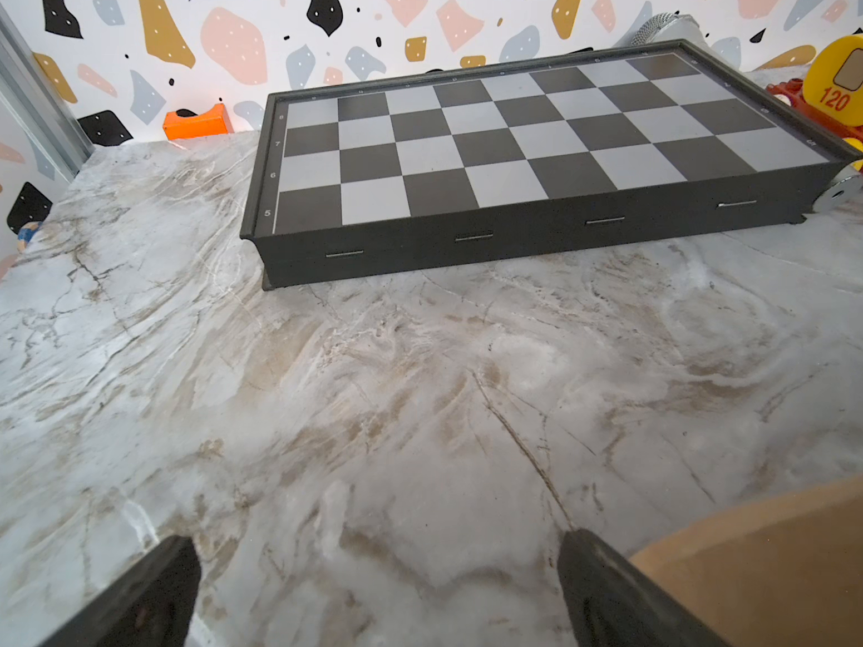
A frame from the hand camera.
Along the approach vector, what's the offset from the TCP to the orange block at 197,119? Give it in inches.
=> 13.9 in
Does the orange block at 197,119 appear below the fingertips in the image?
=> no
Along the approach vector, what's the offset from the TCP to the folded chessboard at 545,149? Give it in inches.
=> 7.9 in
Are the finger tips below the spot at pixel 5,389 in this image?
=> yes
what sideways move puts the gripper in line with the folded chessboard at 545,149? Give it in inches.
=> 4.2 in right
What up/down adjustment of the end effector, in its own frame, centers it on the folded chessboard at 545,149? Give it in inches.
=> 3.2 in up
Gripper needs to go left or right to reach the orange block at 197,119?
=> left
